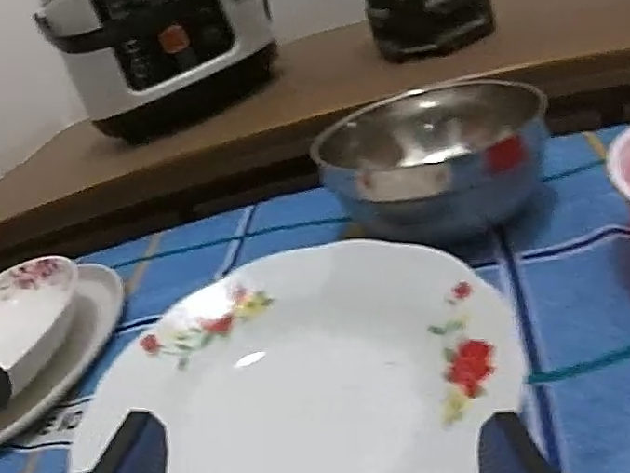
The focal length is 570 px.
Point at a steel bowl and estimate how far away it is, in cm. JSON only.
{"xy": [394, 182], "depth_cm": 25.3}
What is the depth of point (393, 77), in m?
0.42
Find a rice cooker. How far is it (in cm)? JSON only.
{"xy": [156, 10], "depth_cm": 44.5}
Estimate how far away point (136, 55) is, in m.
0.46
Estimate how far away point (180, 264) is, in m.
0.37
